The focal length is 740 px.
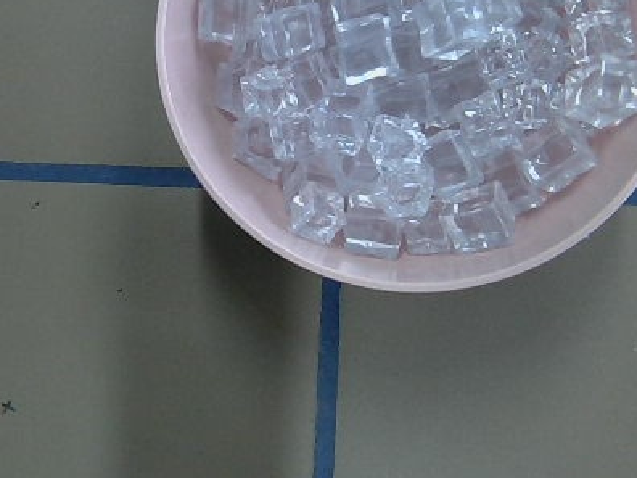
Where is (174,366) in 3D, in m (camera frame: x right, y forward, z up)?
(-0.075, 0.385, -0.066)

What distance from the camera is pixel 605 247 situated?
38.0cm

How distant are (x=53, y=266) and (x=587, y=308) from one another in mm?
273

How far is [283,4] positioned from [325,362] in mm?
178

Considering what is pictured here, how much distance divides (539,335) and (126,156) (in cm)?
23.0

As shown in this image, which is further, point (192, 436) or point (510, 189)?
point (192, 436)

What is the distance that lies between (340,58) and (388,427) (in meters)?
0.183

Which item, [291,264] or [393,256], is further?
[291,264]

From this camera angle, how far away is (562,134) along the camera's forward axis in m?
0.321

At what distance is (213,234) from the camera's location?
38.7 centimetres

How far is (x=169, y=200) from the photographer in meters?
0.388

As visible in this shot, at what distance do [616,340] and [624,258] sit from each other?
4.0 cm

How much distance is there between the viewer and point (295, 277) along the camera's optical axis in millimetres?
385

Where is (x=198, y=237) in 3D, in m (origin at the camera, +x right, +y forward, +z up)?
(-0.063, 0.387, 0.001)

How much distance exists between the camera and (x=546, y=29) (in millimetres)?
321

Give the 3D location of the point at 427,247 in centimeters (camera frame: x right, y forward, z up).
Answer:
(4.7, 32.9, -0.3)

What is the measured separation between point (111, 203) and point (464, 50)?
0.196 m

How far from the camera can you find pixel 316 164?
0.327m

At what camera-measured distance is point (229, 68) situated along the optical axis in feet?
1.094

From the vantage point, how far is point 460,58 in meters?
0.319

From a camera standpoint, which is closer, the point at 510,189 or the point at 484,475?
the point at 510,189
